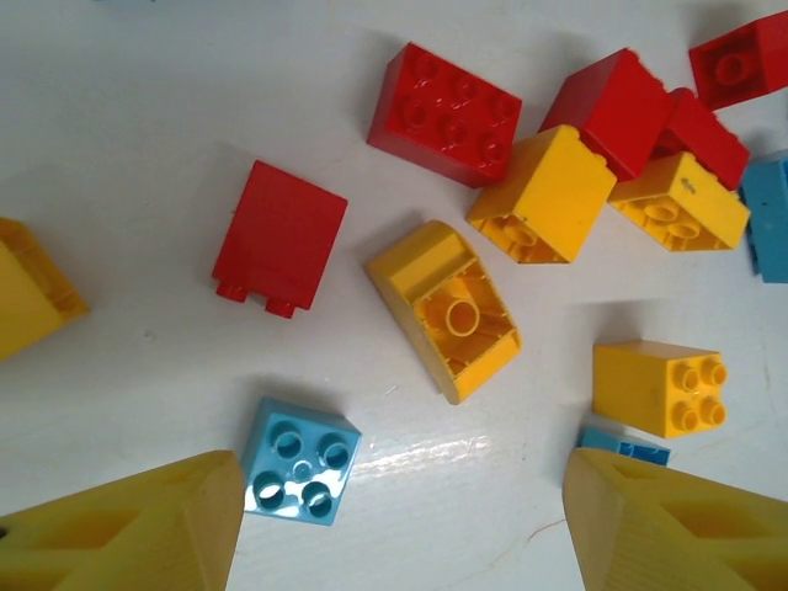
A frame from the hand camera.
Prompt: Turn this picture upside down. Is the small blue brick @ (299, 454) then on the right or left of the yellow brick @ (539, 212)?
[A] right
[B] left
Response: A

Prompt: If something were placed exactly halfway between the red block @ (445, 120) and the small blue brick @ (299, 454), would it appear to the left of the red block @ (445, 120)?
[A] no
[B] yes
Response: B

